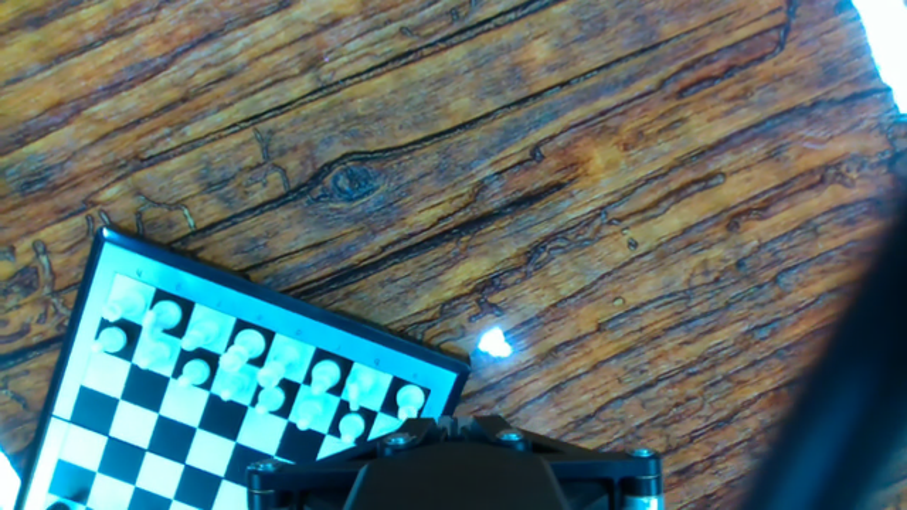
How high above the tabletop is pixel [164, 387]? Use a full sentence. Pixel [164, 387] is 16 mm above the tabletop.
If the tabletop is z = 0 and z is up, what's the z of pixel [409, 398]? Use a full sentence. Measured up from the tabletop, pixel [409, 398] is at 19 mm.
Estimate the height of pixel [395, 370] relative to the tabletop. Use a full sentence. Measured up from the tabletop, pixel [395, 370] is at 15 mm.
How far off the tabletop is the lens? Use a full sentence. The lens's height over the tabletop is 354 mm.
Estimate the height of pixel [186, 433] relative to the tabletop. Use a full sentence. Relative to the tabletop, the height of pixel [186, 433] is 16 mm.
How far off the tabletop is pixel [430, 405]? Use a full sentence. Measured up from the tabletop, pixel [430, 405] is at 15 mm.
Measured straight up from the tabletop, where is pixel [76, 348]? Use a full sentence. Pixel [76, 348] is 16 mm above the tabletop.
